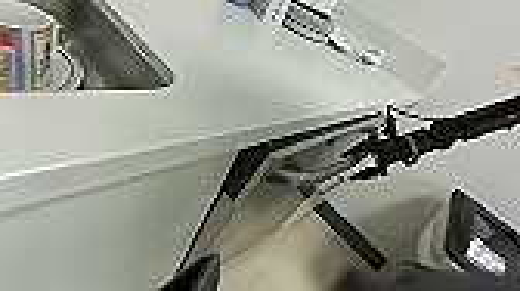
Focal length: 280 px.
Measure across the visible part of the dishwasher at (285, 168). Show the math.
Physical span ≈ 47.0 cm
Edges: (189, 249), (341, 121)
Span in the image = √((341 − 189)² + (249 − 121)²) = 199 px
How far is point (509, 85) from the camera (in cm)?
109.5
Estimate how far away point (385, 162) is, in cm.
71.9
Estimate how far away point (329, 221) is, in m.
1.698
